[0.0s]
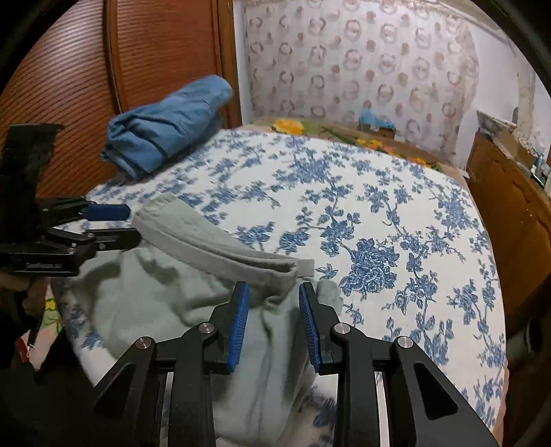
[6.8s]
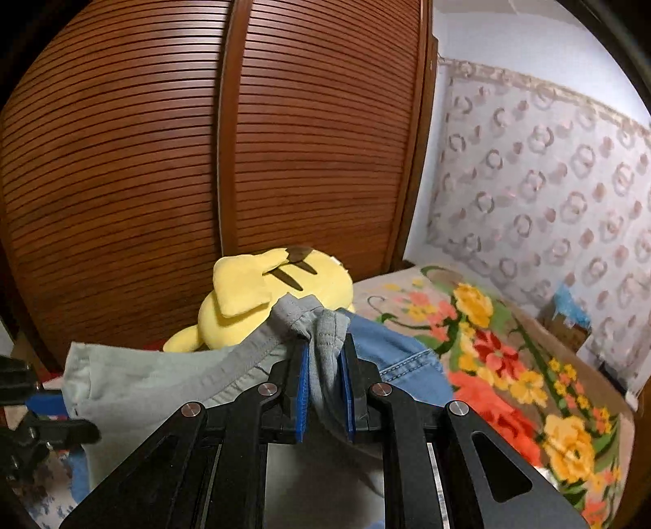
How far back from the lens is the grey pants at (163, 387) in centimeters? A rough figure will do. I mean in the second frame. 14 cm
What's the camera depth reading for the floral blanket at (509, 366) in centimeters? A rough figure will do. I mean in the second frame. 63 cm
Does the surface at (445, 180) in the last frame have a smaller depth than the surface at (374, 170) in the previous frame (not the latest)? no
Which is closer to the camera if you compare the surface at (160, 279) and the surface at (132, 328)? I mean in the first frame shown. the surface at (132, 328)
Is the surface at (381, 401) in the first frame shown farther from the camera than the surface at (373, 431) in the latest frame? yes
